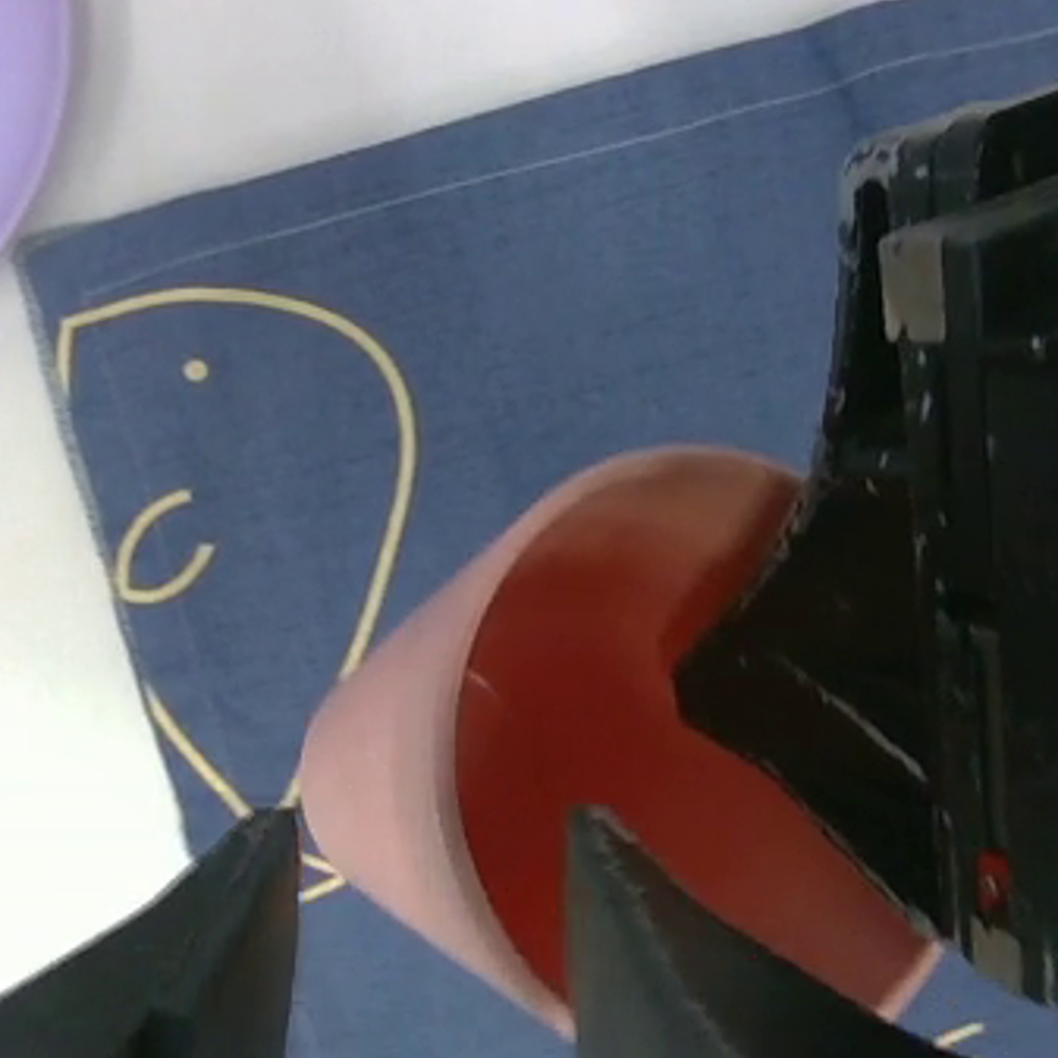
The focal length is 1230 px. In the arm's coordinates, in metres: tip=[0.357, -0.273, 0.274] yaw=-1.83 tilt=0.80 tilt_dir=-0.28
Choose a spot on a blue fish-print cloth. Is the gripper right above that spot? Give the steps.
Blue fish-print cloth: at (491, 302)
Spot straight below the gripper: (428, 821)
Error right in the picture ≈ 0.022 m
Error up in the picture ≈ 0.122 m
Picture right, in the arm's axes = (cos(yaw), sin(yaw)) = (cos(-1.83), sin(-1.83)) = (-0.256, -0.967)
Picture up, in the arm's axes = (-sin(yaw), cos(yaw)) = (0.967, -0.256)
Move = error right × picture right + error up × picture up = 0.022 × (-0.256, -0.967) + 0.122 × (0.967, -0.256) = (0.112, -0.053) m
Target = tip + move = (0.357, -0.273) + (0.112, -0.053) = (0.469, -0.326) m
Length of the move = √(0.112² + (-0.053)²) = 0.124 m
Lined up (within 0.02 m)? 0.124 ≥ 0.02, so no
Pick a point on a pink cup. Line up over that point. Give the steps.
Pink cup: at (437, 739)
Spot straight below the gripper: (428, 821)
Error right in the picture ≈ 0.001 m
Error up in the picture ≈ 0.011 m
Picture right, in the arm's axes = (cos(yaw), sin(yaw)) = (cos(-1.83), sin(-1.83)) = (-0.256, -0.967)
Picture up, in the arm's axes = (-sin(yaw), cos(yaw)) = (0.967, -0.256)
Move = error right × picture right + error up × picture up = 0.001 × (-0.256, -0.967) + 0.011 × (0.967, -0.256) = (0.010, -0.004) m
Target = tip + move = (0.357, -0.273) + (0.010, -0.004) = (0.367, -0.277) m
Length of the move = √(0.010² + (-0.004)²) = 0.011 m
Lined up already (within 0.02 m)? 0.011 < 0.02, so yes
